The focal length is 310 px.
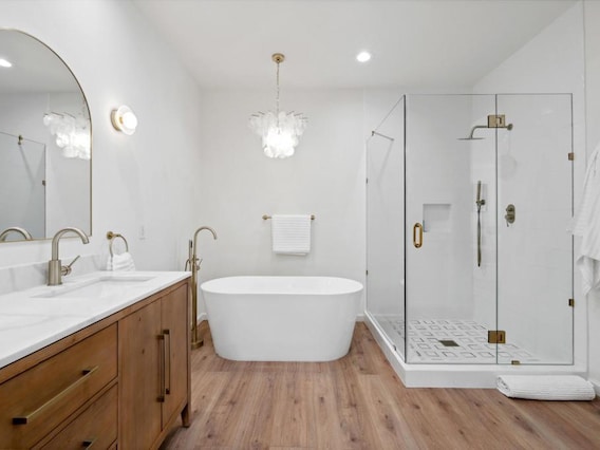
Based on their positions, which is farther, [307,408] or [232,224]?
[232,224]

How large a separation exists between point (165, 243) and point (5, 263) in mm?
1357

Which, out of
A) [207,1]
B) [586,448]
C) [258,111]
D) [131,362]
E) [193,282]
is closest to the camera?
[131,362]

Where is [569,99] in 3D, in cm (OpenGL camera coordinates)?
(192, 89, -224)

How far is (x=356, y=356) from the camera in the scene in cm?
259

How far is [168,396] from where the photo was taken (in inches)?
55.1

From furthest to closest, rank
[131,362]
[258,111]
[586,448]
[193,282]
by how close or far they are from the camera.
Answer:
[258,111] > [193,282] > [586,448] > [131,362]

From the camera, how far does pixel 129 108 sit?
6.45 feet

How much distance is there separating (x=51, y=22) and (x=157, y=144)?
1058mm

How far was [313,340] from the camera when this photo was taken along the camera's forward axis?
2471 millimetres

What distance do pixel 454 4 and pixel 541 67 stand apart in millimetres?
986

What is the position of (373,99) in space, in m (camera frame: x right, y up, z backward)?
(0.82, 1.40, -3.48)

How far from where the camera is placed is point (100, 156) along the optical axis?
1765mm

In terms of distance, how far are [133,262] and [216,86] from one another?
2.30 metres

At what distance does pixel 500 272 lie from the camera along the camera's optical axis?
7.58ft

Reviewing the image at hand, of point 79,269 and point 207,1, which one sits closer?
point 79,269

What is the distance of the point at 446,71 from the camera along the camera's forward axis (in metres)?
3.12

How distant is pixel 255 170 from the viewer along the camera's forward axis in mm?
3495

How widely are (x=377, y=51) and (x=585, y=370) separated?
9.37 feet

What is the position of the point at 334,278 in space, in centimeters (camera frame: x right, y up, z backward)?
(35, -55, -321)

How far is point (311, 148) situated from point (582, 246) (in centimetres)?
245

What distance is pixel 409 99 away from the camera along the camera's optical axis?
7.53 ft
